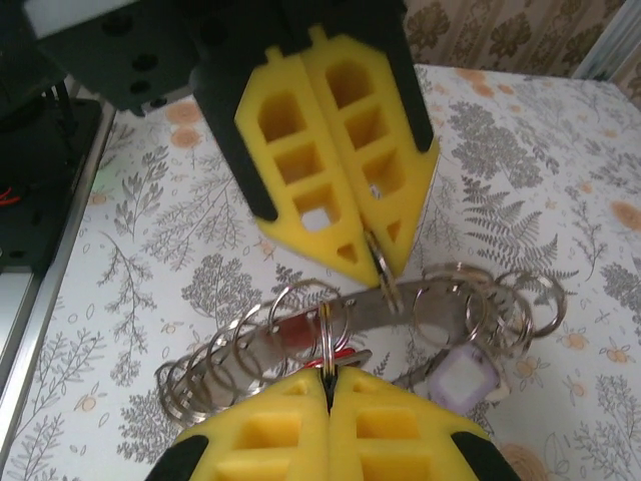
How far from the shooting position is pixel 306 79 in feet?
0.293

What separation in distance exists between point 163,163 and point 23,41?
14.1cm

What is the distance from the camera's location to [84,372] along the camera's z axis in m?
0.251

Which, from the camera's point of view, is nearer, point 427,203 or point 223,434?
point 223,434

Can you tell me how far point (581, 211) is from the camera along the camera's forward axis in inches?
16.48

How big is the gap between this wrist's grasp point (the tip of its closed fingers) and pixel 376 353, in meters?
0.205

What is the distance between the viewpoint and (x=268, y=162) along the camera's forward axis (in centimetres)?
9.2

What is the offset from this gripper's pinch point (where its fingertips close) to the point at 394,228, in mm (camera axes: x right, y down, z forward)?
(18, -39, 11)

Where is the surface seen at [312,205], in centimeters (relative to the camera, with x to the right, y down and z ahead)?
(-0.3, -0.9, 10.3)

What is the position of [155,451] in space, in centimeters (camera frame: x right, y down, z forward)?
(-10.0, 12.6, 23.1)

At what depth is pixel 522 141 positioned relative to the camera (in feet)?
1.573

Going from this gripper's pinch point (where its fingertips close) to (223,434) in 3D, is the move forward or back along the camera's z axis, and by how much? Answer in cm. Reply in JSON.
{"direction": "back", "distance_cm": 2.9}

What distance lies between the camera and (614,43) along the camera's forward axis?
0.634 metres

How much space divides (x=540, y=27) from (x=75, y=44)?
28.66 inches

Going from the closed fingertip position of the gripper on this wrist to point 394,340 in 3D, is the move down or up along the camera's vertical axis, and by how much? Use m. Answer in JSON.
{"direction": "down", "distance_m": 0.040}

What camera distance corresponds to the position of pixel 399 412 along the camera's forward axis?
0.071 metres

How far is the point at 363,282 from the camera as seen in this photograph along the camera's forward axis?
10.5 centimetres

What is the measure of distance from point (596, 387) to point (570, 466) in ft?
0.229

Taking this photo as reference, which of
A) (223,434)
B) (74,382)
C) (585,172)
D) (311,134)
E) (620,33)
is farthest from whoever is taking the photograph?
(620,33)

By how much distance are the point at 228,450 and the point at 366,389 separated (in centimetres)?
3.1

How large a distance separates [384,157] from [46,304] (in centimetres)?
28.3

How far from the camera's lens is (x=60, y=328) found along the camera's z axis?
0.264 meters

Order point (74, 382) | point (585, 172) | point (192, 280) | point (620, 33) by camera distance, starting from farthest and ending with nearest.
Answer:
point (620, 33), point (585, 172), point (192, 280), point (74, 382)

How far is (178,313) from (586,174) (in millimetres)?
472

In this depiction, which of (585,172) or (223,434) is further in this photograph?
(585,172)

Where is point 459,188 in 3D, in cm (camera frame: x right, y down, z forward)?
(14.2, -5.4, 41.0)

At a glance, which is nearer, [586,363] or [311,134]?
[311,134]
